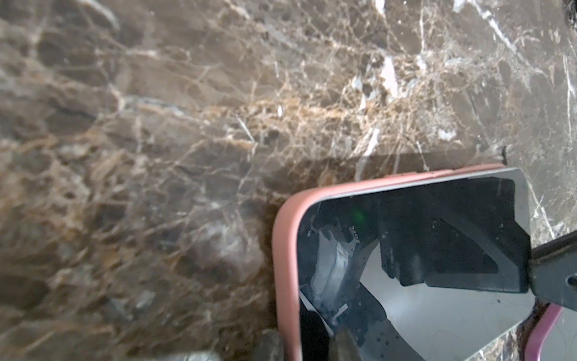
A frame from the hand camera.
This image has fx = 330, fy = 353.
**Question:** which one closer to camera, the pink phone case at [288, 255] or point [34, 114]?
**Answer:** point [34, 114]

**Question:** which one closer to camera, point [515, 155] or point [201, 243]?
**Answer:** point [201, 243]

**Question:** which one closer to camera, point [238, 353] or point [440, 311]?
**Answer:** point [238, 353]

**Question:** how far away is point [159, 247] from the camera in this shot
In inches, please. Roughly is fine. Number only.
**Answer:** 3

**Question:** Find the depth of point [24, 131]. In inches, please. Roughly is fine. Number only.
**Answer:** 3

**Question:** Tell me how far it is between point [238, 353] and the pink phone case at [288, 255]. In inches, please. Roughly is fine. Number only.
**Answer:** 1

